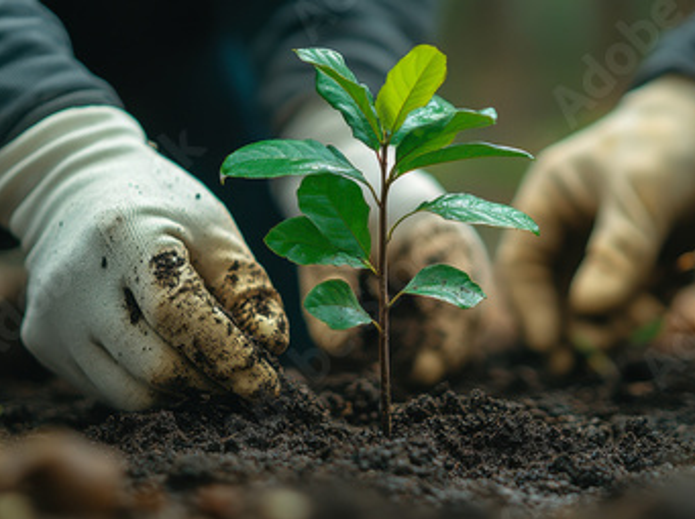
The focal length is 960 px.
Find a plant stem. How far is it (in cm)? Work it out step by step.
Position in the image: (384, 294)
Edge pixels: (384, 147), (386, 436)
Span in pixels = sqrt((386 - 384)^2 + (436 - 147)^2) = 289 px
Real span: about 11.9 cm
Depth = focal length * real span / span in pixels = 960 * 11.9 / 289 = 39.5 cm
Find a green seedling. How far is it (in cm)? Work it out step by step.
Position in the image: (345, 204)
Edge pixels: (382, 428), (414, 49)
Span in pixels = sqrt((414 - 382)^2 + (428 - 49)^2) = 380 px
Real span: about 15.2 cm
Depth = focal length * real span / span in pixels = 960 * 15.2 / 380 = 38.4 cm
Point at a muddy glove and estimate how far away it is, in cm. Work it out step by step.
Position in the image: (129, 265)
Edge pixels: (19, 139), (251, 395)
Span in pixels = sqrt((251 - 19)^2 + (395 - 139)^2) = 345 px
Real span: about 16.0 cm
Depth = focal length * real span / span in pixels = 960 * 16.0 / 345 = 44.5 cm
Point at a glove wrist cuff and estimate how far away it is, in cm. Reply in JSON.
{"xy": [51, 161], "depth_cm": 48.1}
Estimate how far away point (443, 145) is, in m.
0.387
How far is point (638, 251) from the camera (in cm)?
64.0
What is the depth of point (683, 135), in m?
0.684
